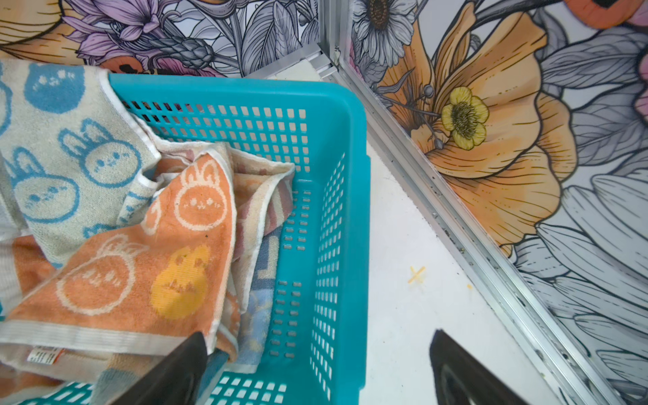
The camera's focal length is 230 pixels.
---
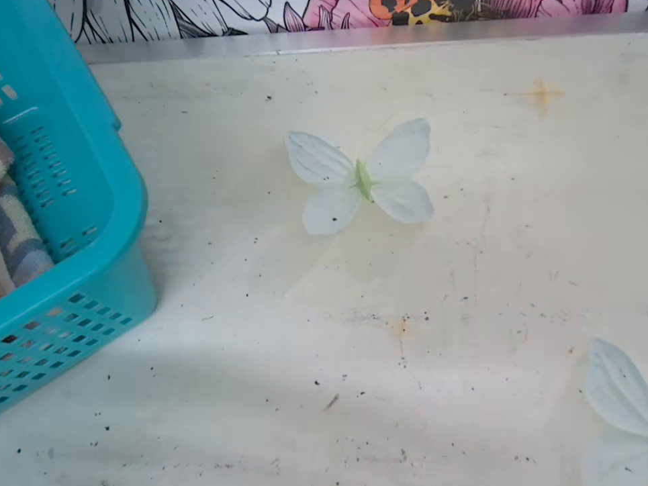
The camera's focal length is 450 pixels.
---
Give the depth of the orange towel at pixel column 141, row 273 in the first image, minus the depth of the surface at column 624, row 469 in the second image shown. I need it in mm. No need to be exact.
-33 mm.
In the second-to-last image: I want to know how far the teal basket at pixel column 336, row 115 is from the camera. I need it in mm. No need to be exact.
195 mm.
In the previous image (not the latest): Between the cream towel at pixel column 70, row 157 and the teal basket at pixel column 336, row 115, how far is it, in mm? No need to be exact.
248 mm.
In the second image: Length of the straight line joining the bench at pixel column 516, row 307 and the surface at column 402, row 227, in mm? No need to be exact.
88 mm.
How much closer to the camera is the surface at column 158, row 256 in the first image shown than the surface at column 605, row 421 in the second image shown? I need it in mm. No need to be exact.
37 mm.
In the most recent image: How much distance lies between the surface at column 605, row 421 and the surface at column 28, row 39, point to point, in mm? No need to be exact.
363 mm.
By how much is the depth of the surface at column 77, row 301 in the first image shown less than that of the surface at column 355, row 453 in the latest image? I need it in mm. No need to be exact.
72 mm.
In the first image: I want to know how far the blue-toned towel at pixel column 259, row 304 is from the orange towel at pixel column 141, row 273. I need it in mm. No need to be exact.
102 mm.
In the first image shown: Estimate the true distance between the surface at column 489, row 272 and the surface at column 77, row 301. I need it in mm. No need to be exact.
377 mm.
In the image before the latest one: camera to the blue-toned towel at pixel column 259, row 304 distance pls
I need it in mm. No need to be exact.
226 mm.
